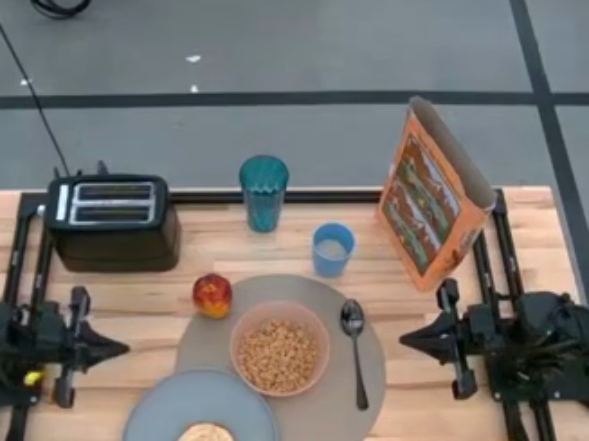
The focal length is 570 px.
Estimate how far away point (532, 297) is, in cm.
79.6
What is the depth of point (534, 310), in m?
0.788
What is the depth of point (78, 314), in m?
0.895
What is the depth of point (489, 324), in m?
0.800
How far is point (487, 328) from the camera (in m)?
0.799
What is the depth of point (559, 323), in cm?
78.1
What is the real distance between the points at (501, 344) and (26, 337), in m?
0.684
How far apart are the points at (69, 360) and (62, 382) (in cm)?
3.7
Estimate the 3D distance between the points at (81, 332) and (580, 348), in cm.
74.3
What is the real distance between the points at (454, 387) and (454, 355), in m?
0.056
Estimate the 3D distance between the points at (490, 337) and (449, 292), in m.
0.107
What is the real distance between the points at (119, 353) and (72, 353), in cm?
6.8
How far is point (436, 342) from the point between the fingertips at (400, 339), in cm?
5.3
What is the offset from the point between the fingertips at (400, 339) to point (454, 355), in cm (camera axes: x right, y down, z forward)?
7.3, 2.1, -2.8
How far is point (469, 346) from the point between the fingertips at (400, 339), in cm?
9.9
